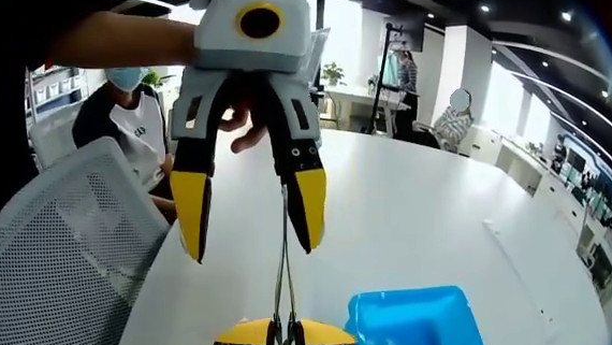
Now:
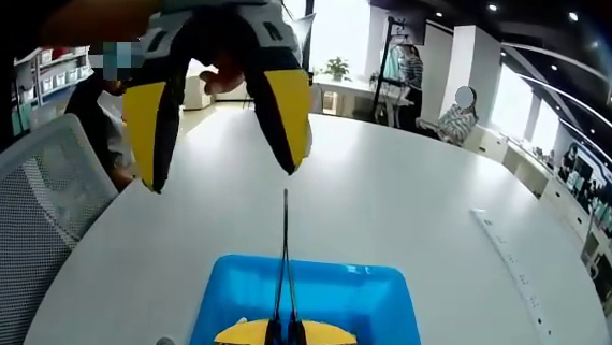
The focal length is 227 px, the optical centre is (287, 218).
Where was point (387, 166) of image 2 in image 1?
[412, 186]
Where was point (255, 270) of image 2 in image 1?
[374, 300]
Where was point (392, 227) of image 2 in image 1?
[430, 246]
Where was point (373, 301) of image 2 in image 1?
[438, 308]
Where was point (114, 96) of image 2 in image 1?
[127, 110]
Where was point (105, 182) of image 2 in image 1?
[155, 213]
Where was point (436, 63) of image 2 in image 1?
[429, 65]
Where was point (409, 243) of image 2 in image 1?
[445, 258]
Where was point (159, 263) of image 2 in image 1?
[256, 301]
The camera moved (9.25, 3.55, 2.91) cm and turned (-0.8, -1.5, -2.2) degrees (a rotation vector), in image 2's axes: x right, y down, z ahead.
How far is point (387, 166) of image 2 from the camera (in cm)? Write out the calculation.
In image 1: (412, 186)
Lens distortion: too large to triangulate
Depth by eye ~ 39.7 cm
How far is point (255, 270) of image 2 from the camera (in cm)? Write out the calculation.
In image 1: (374, 300)
Lens distortion: too large to triangulate
Depth by eye ~ 13.7 cm
